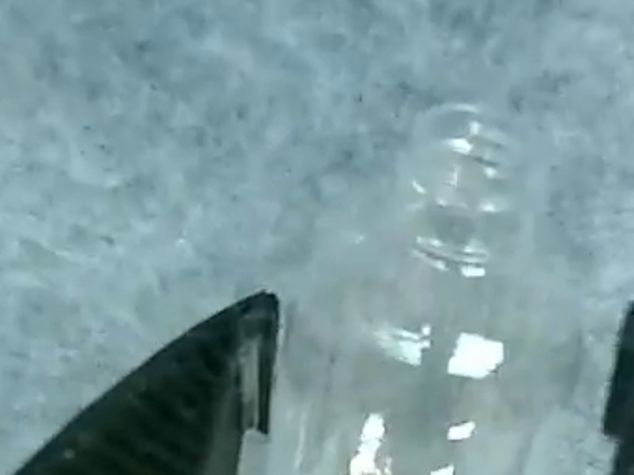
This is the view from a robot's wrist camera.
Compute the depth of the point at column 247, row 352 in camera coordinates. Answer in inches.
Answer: It's roughly 4.5 in from the lens.
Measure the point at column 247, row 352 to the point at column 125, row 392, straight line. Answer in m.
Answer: It's about 0.017 m.
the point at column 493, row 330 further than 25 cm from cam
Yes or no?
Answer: no
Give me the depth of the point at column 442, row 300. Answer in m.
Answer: Maybe 0.133 m.
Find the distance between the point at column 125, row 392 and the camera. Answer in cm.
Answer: 10.3 cm from the camera.
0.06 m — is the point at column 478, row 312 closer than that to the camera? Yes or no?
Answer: no
